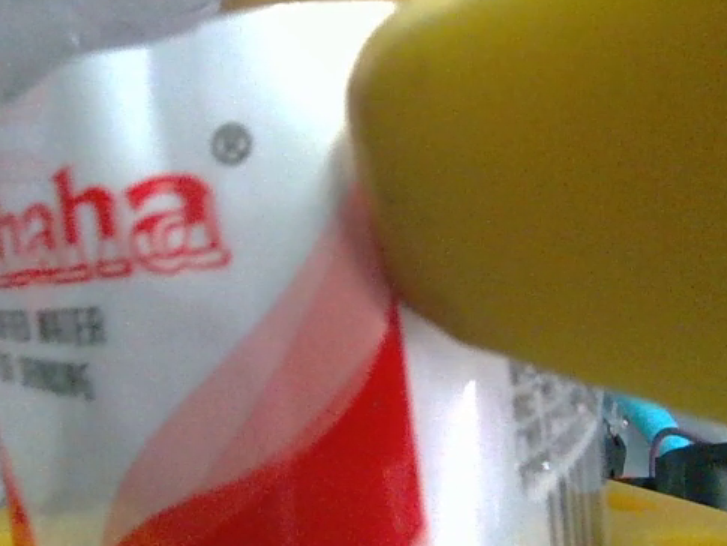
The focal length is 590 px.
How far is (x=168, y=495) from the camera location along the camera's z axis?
0.167 ft

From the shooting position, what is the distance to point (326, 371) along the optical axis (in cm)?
5.0

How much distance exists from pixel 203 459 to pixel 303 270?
19 millimetres

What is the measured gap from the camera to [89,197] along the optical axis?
5.1 cm

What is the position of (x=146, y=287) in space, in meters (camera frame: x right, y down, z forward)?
(-0.019, 0.001, 0.050)

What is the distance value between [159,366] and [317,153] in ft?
0.075

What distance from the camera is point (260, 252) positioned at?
0.163 ft

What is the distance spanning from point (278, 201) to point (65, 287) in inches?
0.84

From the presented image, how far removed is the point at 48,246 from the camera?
5.3 cm

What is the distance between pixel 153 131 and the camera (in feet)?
0.164

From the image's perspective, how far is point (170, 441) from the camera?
0.166 ft

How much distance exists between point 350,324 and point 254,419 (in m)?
0.011

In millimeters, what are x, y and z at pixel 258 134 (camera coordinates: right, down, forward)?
(-9, -12, 50)

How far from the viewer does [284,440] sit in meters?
0.049

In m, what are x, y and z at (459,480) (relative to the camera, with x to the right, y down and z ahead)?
(0.008, 0.018, 0.052)

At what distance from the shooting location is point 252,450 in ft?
0.162
